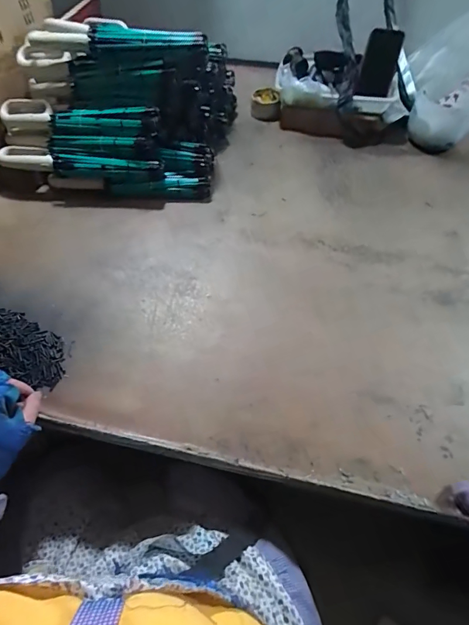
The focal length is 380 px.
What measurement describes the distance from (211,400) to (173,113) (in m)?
0.61

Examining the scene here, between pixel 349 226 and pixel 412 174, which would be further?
pixel 412 174

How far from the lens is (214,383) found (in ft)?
1.85

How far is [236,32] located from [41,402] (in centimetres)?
137.5

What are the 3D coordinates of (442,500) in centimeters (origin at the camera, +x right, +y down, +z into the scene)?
(25.5, 23.8, 49.3)

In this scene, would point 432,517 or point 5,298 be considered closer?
point 432,517

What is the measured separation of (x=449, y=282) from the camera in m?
0.73

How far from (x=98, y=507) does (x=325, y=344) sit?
1.464 ft

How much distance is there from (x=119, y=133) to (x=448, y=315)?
0.70m

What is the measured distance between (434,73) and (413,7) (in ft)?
0.68

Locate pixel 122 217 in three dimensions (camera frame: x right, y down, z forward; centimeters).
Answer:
(-24.2, -19.6, 78.3)

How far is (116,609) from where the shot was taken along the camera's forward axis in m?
0.22

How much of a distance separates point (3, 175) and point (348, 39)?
87.2 centimetres

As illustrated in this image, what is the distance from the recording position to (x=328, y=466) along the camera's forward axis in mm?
506

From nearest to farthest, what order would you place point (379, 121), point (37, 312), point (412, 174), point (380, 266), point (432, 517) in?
point (432, 517)
point (37, 312)
point (380, 266)
point (412, 174)
point (379, 121)

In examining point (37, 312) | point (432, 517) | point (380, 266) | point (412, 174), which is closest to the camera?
point (432, 517)

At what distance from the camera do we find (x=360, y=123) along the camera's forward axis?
0.99 m

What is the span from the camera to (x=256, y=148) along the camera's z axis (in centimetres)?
97.9

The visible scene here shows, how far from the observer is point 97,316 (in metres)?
0.63

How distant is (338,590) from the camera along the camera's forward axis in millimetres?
708

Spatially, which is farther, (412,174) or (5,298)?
(412,174)

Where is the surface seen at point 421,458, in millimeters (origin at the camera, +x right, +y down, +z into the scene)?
(245, 197, 526)

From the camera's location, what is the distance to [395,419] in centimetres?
55.4
